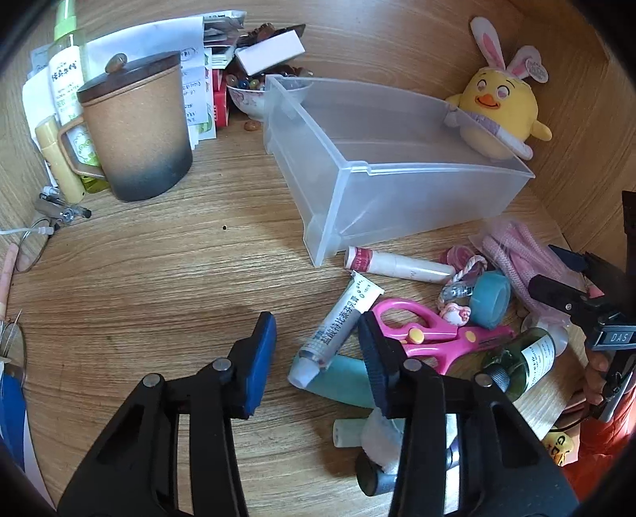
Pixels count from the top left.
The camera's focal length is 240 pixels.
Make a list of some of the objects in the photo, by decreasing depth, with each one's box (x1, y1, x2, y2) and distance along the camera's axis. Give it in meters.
patterned bowl: [227, 86, 310, 122]; 0.226 m
white ointment tube: [344, 247, 456, 284]; 0.154 m
white ointment tube: [288, 271, 384, 389]; 0.135 m
pink scissors: [372, 298, 515, 375]; 0.135 m
teal tape roll: [469, 271, 511, 330]; 0.131 m
clear plastic bin: [264, 76, 534, 267]; 0.103 m

